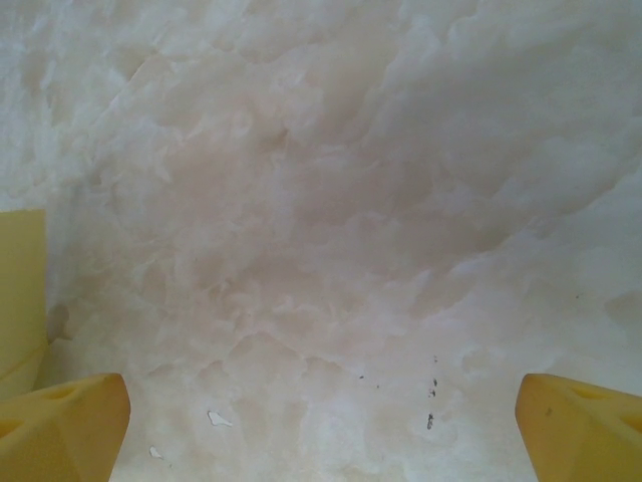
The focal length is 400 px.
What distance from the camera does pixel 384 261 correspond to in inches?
7.01

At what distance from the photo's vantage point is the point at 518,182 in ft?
0.51

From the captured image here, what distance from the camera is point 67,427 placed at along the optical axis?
2.86 inches

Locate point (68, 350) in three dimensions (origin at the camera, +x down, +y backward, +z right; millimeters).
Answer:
(74, -274, -177)

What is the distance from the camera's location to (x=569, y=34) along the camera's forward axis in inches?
6.05

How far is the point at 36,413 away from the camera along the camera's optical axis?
71mm

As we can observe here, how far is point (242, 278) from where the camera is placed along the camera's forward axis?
8.37 inches

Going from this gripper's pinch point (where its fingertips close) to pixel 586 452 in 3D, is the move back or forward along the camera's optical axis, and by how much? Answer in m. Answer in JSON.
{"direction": "back", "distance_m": 0.022}

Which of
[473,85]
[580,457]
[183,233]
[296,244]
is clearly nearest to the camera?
[580,457]

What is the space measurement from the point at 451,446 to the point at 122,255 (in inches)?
8.73

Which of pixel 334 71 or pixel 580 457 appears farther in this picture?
pixel 334 71

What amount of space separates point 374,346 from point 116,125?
0.768ft

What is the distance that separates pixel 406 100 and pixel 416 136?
1.8cm

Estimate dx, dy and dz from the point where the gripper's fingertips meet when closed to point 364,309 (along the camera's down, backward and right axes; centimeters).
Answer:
(-0.6, -8.6, 1.9)

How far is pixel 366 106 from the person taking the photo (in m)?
0.19

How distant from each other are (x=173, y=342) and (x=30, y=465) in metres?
0.17

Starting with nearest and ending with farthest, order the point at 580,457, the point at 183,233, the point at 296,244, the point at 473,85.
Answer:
the point at 580,457
the point at 473,85
the point at 296,244
the point at 183,233

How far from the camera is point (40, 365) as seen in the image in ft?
0.94

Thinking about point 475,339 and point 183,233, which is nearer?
point 475,339

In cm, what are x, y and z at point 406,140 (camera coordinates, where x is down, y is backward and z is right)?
(-4.8, -17.9, 3.9)

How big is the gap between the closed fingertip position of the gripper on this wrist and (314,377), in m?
0.10

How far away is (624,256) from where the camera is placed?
139 mm

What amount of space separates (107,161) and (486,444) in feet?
0.93

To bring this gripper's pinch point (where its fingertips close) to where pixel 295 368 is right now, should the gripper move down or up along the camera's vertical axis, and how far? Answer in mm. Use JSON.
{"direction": "down", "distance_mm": 25}

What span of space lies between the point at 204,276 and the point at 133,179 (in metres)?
0.09

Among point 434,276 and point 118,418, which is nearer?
point 118,418

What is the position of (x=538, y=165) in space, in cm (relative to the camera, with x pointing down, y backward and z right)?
(-3.1, -15.4, 8.5)
